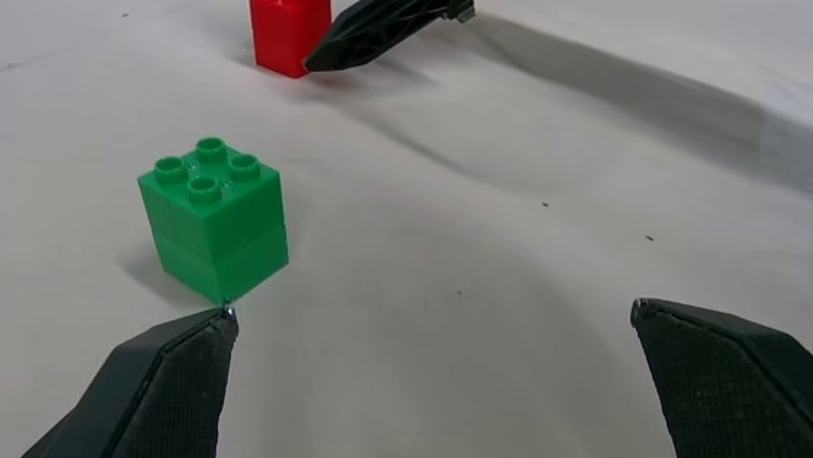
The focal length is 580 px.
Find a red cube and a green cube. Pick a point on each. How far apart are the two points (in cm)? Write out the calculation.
Red cube: at (290, 10), depth ≈ 28.0 cm
Green cube: at (212, 198), depth ≈ 16.5 cm
Difference in the image plane ≈ 11.2 cm
Depth difference = 28.0 - 16.5 = 11.5 cm
Straight-line distance = √(difference in the image plane² + depth difference²) = √(11.2² + 11.5²) = 16.1 cm
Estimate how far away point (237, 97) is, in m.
0.287
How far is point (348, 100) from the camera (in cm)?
29.0
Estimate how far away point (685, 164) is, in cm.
26.4
